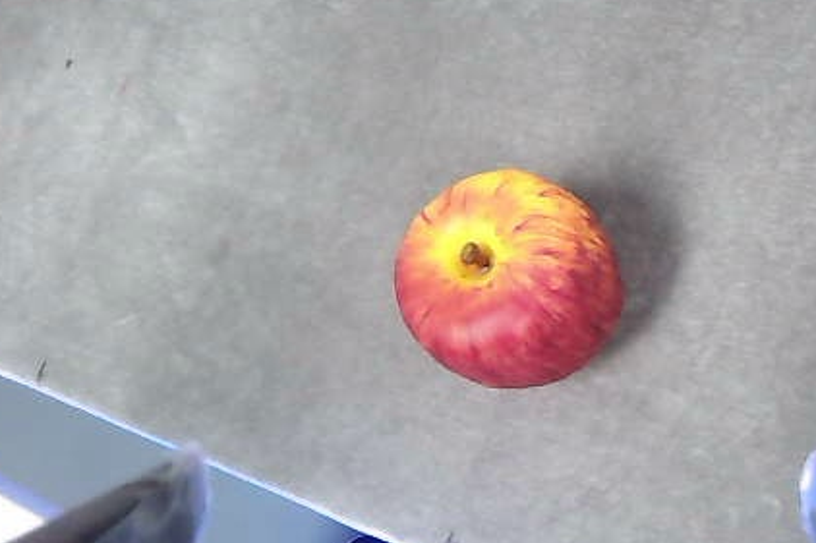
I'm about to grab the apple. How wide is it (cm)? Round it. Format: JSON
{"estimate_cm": 7}
